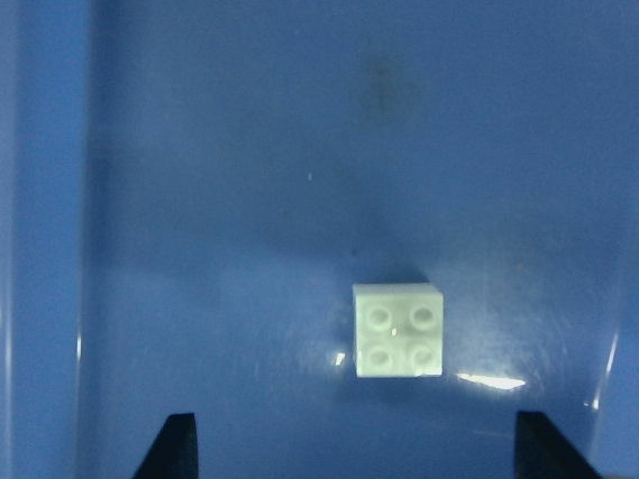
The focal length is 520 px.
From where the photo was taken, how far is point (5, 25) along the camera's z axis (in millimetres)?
165

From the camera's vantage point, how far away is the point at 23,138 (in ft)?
0.573

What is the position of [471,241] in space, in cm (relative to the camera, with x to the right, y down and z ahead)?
(6.2, 0.1, 21.4)

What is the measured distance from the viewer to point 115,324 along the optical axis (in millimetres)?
221

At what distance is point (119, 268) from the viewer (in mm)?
217

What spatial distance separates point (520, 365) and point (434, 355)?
4.7cm

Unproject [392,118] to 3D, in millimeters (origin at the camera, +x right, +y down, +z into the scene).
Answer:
(29, -48, 207)

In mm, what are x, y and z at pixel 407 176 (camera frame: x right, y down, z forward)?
(35, -25, 210)

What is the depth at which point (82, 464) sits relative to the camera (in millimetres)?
229

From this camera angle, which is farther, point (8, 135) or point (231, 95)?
point (231, 95)

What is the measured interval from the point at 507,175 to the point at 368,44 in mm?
76

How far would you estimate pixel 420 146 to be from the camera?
208 mm

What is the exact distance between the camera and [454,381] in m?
0.224

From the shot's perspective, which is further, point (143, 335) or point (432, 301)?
point (143, 335)

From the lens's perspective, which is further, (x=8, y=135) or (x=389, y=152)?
(x=389, y=152)

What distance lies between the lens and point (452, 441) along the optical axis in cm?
22.9

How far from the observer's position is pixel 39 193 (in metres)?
0.185

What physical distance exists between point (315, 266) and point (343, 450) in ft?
0.273

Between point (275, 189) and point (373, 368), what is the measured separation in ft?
0.266

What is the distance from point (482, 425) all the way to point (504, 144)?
12.1 centimetres

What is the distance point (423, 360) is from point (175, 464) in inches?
4.23
